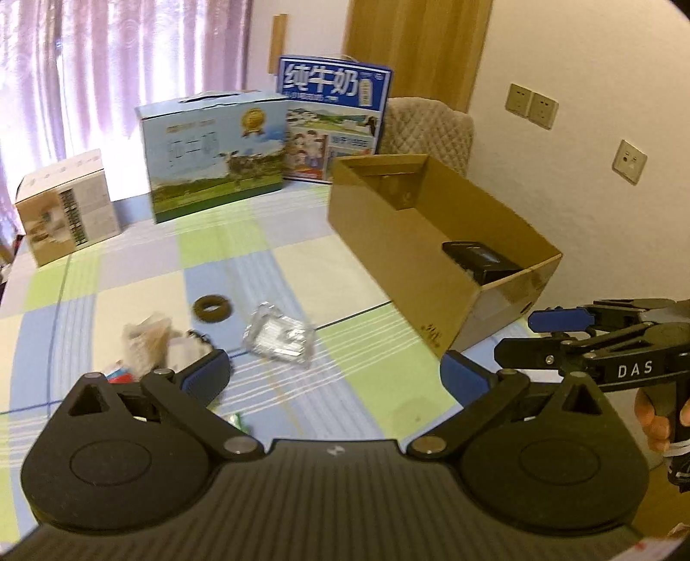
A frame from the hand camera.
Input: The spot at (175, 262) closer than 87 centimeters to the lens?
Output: yes
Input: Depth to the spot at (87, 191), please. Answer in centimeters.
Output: Somewhere near 39.5 centimeters.
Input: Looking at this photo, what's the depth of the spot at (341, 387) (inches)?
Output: It's about 13.6 inches away.
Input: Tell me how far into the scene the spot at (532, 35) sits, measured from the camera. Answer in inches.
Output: 23.7 inches from the camera.
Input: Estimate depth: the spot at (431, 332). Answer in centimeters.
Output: 38.9 centimeters, roughly.
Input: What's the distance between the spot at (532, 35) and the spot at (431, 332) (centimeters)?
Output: Somewhere around 91.4 centimeters.
